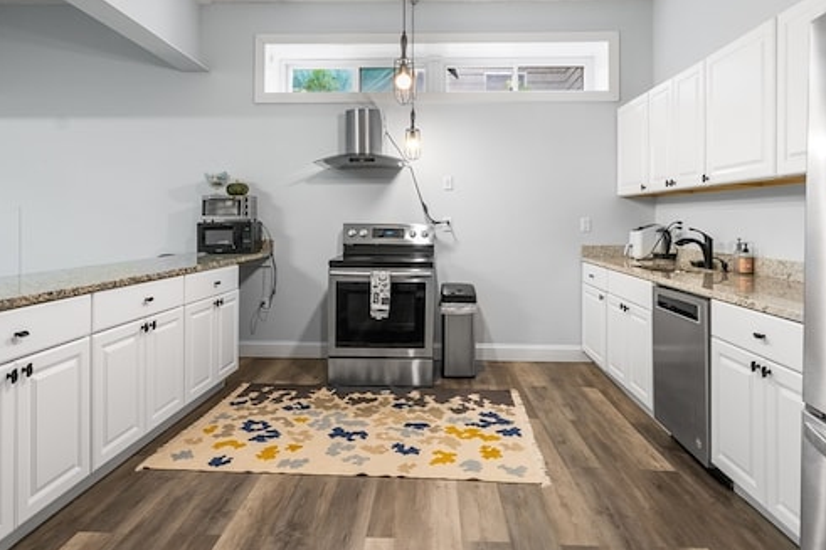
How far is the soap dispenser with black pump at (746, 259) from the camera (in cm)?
266.0
